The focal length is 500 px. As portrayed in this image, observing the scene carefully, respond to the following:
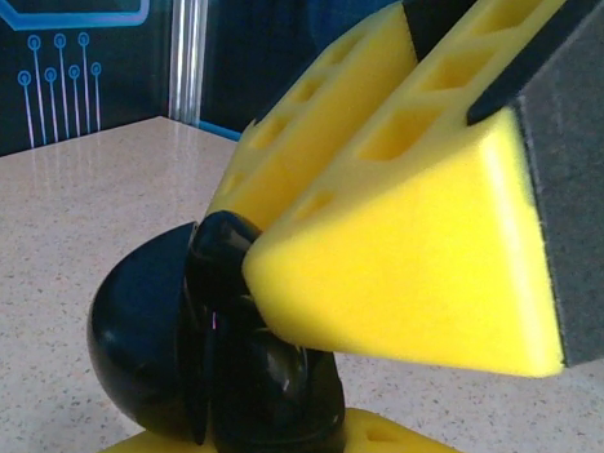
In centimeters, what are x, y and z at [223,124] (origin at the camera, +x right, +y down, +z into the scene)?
(-13.2, -17.1, 85.0)

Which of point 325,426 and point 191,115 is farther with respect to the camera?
point 191,115

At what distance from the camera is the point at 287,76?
76.8cm

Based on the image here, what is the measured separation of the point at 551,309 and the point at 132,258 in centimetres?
5.8

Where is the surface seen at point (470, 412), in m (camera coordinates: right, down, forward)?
(0.117, 0.129, 0.347)

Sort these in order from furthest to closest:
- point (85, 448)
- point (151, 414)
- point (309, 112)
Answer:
point (85, 448), point (309, 112), point (151, 414)

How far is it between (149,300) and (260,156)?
3.8 cm

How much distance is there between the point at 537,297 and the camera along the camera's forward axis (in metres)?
0.059

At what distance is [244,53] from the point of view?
78.6cm

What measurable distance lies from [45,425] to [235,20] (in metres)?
0.657

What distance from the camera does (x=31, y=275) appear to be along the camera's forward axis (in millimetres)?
398

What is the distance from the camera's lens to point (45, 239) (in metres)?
0.448

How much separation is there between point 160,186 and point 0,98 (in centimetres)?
21.1

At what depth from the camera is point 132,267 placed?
0.074 meters

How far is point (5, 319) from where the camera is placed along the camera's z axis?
34.8 cm

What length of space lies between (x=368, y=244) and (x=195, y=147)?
68.4 cm

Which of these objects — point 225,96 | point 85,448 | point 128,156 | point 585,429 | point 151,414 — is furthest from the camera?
point 225,96

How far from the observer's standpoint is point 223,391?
72 millimetres

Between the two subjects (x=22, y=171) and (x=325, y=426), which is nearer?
(x=325, y=426)

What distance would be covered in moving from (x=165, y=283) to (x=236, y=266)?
1.1 centimetres

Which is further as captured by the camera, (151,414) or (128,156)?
(128,156)

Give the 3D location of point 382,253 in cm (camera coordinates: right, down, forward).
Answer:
(1.0, 0.3, 6.1)

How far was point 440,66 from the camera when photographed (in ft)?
0.234
